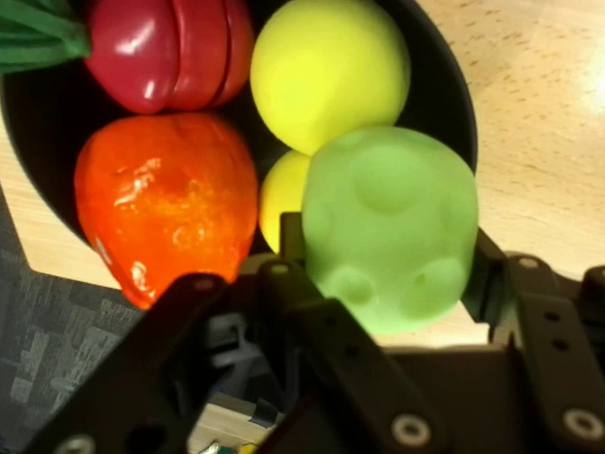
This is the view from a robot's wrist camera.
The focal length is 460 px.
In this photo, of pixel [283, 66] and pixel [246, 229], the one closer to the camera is pixel [283, 66].
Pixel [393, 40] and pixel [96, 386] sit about 127 mm from each other.
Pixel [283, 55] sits 149 mm from the camera.
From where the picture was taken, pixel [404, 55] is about 151 mm away.
